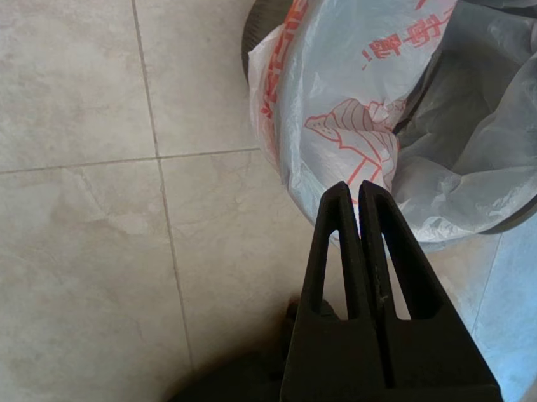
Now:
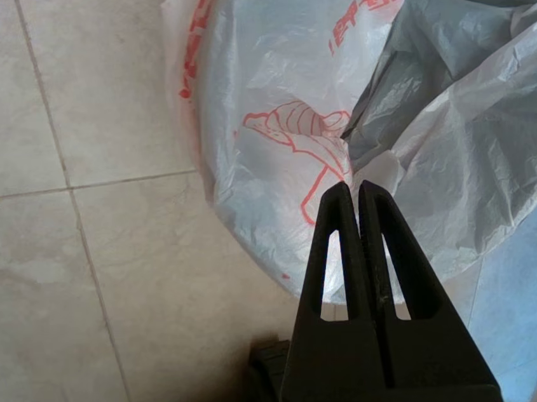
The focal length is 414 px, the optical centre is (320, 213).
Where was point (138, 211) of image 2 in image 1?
[209, 180]
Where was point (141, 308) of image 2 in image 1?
[204, 261]
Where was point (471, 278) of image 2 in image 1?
[486, 259]
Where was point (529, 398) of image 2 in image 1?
[534, 377]
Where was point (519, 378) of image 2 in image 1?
[526, 357]
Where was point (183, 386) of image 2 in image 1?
[231, 330]
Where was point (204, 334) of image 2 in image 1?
[252, 287]
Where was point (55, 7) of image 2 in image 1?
[161, 12]
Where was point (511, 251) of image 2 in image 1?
[526, 238]
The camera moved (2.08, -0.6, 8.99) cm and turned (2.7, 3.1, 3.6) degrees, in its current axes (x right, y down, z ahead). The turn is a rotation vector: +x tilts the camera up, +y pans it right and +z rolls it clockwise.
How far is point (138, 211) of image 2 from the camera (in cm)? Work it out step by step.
In image 1: (209, 180)
Lens distortion: small
With the camera's turn undone = (209, 180) rotated by (-2.7, -3.1, -3.6) degrees = (184, 207)
Disparity in x = 184 - 138 = 46 px
Pixels from centre = 184 - 320 = -136 px
Depth = (focal length · move right - pixels from centre · move ahead) / disparity = (414 · 2.08 - (-136) · 8.99) / 46 = (861.12 - (-1222.64)) / 46 = 2083.76 / 46 = 45.3 cm
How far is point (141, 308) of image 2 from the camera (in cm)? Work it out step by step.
In image 1: (204, 261)
Lens distortion: small
With the camera's turn undone = (204, 261) rotated by (-2.7, -3.1, -3.6) degrees = (183, 290)
Disparity in x = 183 - 141 = 42 px
Pixels from centre = 183 - 320 = -137 px
Depth = (focal length · move right - pixels from centre · move ahead) / disparity = (414 · 2.08 - (-137) · 8.99) / 42 = (861.12 - (-1231.63)) / 42 = 2092.75 / 42 = 49.8 cm
